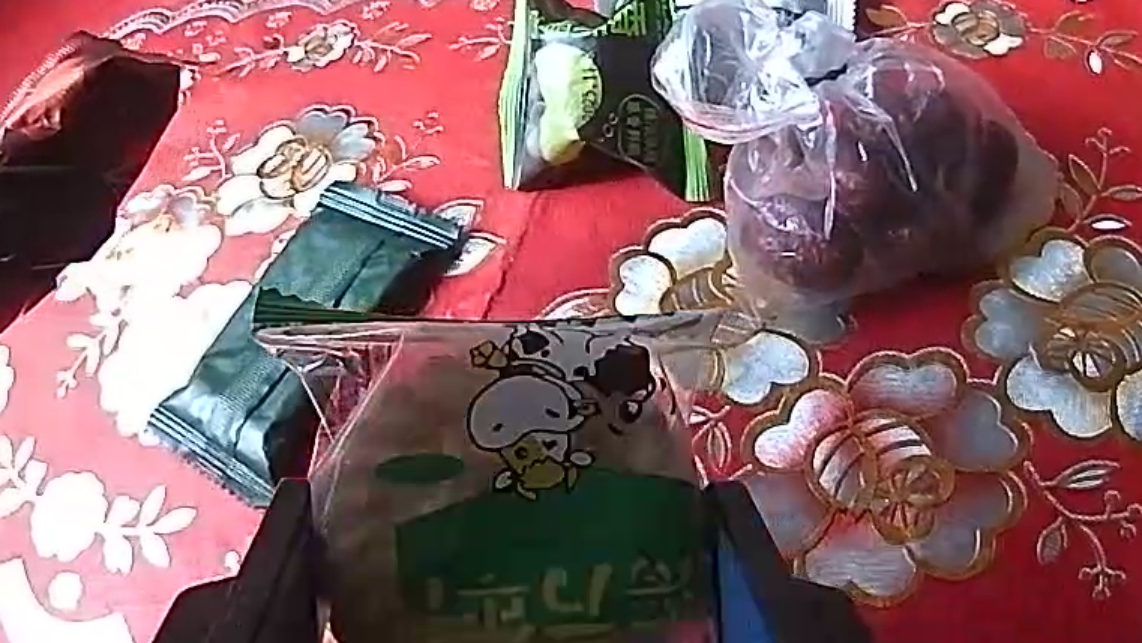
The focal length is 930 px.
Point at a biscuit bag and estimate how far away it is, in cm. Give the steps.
Location: (507, 502)
Edges: (320, 546), (710, 535)
Size in the image = sqrt((710 - 320)**2 + (546 - 535)**2) = 390 px
Real size ~ 4.6 cm
Depth = focal length * real size / size in the image = 930 * 4.6 / 390 = 11.0 cm
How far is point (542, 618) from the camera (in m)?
0.099
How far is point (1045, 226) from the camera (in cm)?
19.9
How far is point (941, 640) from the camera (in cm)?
15.6
